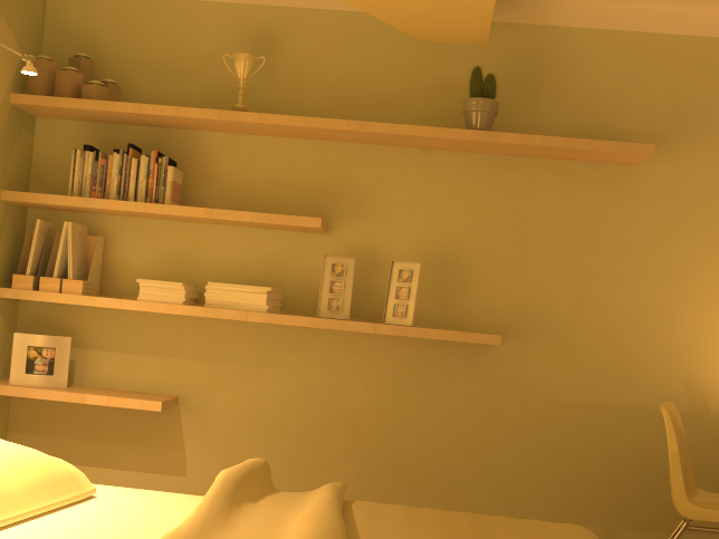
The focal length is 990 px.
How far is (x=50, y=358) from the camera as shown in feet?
13.5

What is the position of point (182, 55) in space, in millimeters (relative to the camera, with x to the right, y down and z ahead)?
(-773, -933, 4342)

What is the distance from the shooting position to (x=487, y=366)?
422cm

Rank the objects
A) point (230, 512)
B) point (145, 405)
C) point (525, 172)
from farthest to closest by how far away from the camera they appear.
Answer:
point (525, 172)
point (145, 405)
point (230, 512)

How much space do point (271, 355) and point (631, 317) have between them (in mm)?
1533

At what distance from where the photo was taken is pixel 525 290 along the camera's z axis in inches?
167

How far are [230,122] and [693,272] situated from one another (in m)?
2.03

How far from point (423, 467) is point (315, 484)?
1.55 feet

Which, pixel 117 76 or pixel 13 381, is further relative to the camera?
pixel 117 76

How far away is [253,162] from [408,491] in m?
1.57

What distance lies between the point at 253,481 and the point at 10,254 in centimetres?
184

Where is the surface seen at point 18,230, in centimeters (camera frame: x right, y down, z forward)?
(-148, -17, 425)

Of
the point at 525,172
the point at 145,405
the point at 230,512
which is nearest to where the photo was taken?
the point at 230,512

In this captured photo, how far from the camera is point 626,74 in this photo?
4259mm

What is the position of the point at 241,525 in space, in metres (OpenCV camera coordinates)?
(-0.31, 0.68, 2.59)

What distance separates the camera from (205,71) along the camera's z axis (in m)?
4.33

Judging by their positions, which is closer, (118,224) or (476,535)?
(476,535)

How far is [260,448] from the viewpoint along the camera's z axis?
425 cm

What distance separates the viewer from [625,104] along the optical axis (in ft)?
14.0

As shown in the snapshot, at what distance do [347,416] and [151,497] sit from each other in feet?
4.50

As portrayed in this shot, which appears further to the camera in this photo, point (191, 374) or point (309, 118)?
point (191, 374)

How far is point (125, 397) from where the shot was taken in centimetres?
399

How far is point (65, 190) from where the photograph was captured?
14.2 ft
